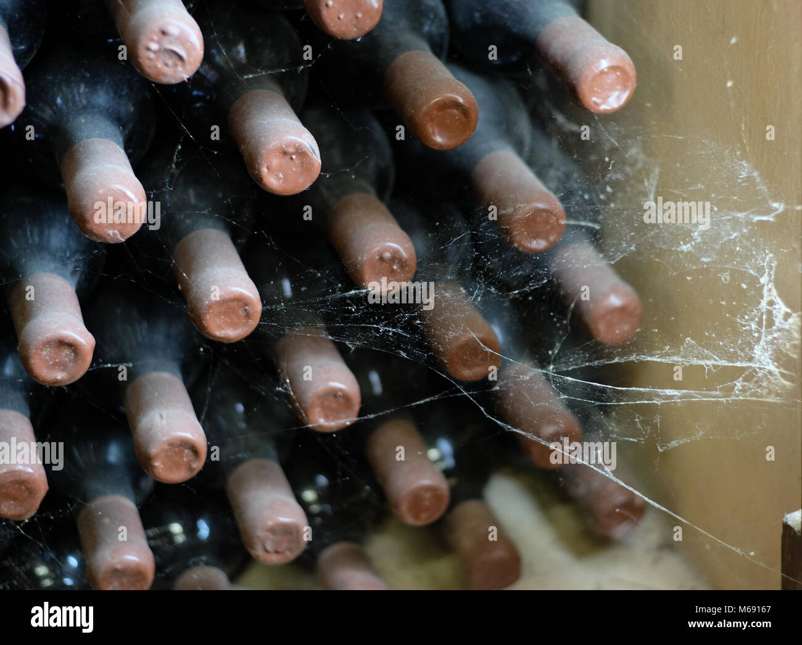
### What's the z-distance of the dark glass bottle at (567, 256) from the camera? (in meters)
about 0.56 m

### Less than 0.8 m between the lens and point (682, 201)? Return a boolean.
true

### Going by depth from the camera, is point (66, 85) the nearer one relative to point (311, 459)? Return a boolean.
true

